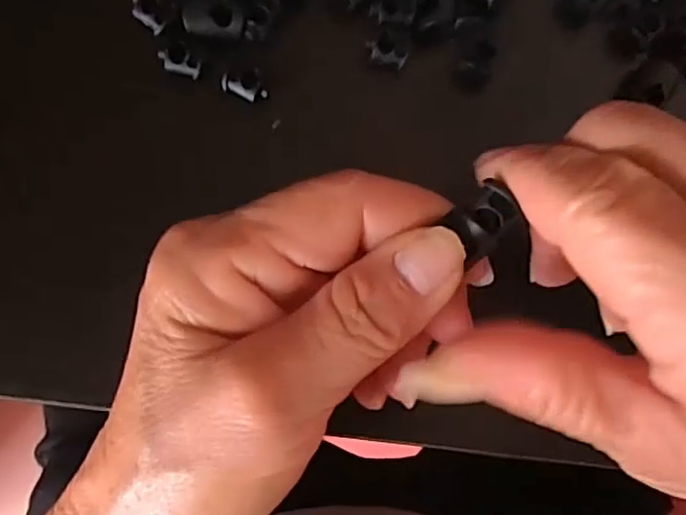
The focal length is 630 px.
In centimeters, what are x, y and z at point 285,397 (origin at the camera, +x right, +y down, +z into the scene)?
(-1.2, 3.1, 13.4)

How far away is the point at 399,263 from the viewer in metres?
0.146

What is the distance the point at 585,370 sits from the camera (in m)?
0.133

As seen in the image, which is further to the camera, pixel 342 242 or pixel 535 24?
pixel 535 24

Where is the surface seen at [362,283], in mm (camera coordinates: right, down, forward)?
(5, 6, 144)

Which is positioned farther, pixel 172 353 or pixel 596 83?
pixel 596 83

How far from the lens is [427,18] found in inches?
8.50

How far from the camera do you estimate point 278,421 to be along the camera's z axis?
13.3 centimetres

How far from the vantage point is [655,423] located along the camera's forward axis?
0.424ft

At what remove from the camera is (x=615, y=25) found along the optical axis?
8.78 inches

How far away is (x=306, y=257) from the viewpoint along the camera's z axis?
14.7 centimetres

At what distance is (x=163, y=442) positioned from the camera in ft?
0.449

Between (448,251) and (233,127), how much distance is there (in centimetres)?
11.3

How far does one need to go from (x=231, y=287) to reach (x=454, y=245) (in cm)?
5.2

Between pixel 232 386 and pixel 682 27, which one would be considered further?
pixel 682 27

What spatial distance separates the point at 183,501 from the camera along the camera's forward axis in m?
0.138

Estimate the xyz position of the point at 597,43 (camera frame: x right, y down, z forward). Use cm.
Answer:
(9.1, -7.6, 22.6)

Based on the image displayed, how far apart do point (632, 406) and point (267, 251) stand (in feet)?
0.290

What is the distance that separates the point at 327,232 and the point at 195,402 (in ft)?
0.159

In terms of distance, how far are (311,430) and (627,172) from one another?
8.7 centimetres

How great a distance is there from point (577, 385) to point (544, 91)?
0.136m
